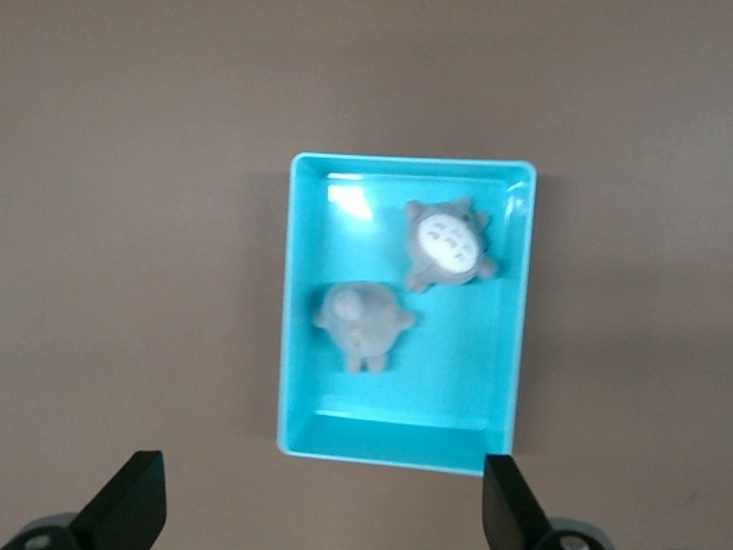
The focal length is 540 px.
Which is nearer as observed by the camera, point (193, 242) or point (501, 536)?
point (501, 536)

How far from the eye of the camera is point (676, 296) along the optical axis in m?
0.620

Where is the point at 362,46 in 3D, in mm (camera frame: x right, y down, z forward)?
(-5, -265, 629)

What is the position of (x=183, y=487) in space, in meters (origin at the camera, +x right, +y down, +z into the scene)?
(-0.240, 0.280, 0.700)

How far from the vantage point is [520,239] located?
55.3 centimetres

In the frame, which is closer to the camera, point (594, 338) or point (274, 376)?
point (594, 338)

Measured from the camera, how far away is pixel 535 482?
0.655 meters

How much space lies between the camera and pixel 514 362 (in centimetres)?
55.4

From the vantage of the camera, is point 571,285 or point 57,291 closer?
point 571,285

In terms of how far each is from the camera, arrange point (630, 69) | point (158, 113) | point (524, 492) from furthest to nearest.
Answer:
1. point (158, 113)
2. point (630, 69)
3. point (524, 492)

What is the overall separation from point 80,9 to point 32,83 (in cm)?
11.0

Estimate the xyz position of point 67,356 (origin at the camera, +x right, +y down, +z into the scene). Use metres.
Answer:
(-0.392, 0.107, 0.698)

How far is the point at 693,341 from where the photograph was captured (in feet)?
2.043

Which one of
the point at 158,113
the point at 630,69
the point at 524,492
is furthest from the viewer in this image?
the point at 158,113

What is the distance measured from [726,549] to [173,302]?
732mm

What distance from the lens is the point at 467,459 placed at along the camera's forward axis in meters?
0.585

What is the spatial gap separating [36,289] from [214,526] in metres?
0.388

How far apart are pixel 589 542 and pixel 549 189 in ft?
1.852

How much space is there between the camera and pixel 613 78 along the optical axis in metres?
0.606

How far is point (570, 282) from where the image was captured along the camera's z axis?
63.0 cm

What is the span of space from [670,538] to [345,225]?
21.29 inches

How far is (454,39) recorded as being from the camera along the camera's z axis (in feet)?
2.028

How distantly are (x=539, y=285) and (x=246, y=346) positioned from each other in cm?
36.3
